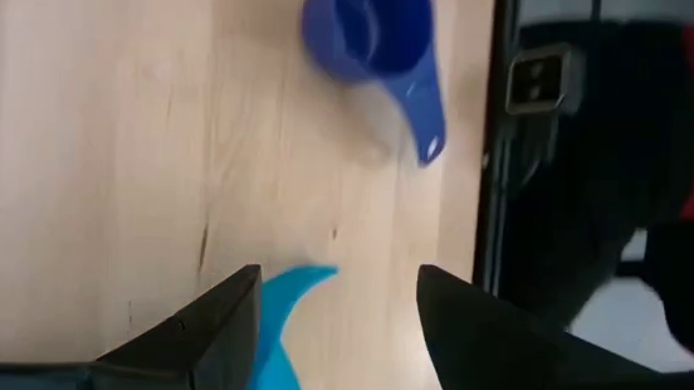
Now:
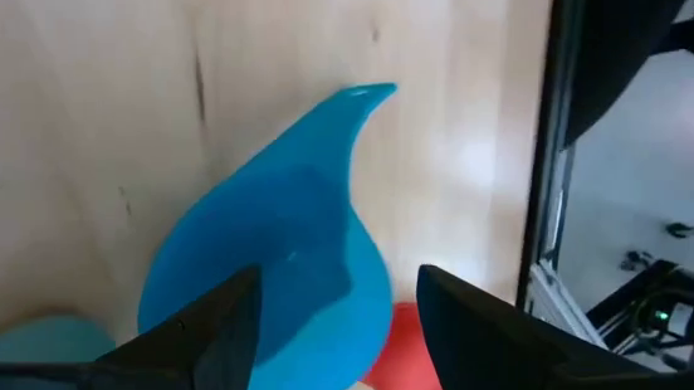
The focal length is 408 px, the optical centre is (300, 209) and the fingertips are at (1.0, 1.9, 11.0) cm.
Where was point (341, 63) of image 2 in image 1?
[304, 249]
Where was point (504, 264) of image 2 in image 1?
out of view
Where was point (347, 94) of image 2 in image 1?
[303, 271]
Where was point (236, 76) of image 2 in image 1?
[231, 241]
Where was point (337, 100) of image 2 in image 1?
[296, 273]
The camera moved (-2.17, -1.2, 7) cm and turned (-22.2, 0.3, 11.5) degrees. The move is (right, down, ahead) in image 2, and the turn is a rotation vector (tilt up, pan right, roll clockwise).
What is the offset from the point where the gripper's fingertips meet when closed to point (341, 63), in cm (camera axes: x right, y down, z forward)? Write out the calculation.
In image 1: (304, 249)
Lens distortion: small
With the camera's turn undone = (304, 249) rotated by (22.2, -0.3, -11.5) degrees = (294, 87)
Parallax in x = 294 - 341 = -47 px
Pixels from centre = 294 - 300 = -6 px
Depth = (focal length * move right - pixels from centre * move ahead) / parallax = (408 * (-2.17) - (-6) * 7) / (-47) = (-885.36 - (-42)) / (-47) = -843.36 / (-47) = 17.9 cm
Right of the camera = (x - centre x) * depth / focal length = (341 - 300) * 17.9 / 408 = 1.8 cm
Down from the camera = (y - centre y) * depth / focal length = (63 - 209) * 17.9 / 408 = -6.4 cm
Offset = (right, down, depth) - fingertips = (1.8, -6.4, 17.9) - (1.0, 1.9, 11.0) = (0.8, -8.3, 6.9) cm
Would closing now pinch that exact spot? no
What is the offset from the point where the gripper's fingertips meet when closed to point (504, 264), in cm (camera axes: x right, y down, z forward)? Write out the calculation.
In image 1: out of view, so can't triangulate
Depth by eye ≈ 31.7 cm
Right of the camera ≈ 16.0 cm
Down from the camera ≈ 4.4 cm
Offset = (right, down, depth) - fingertips = (16.0, 4.4, 31.7) - (1.0, 1.9, 11.0) = (15.0, 2.5, 20.7) cm
Would closing now pinch that exact spot? no
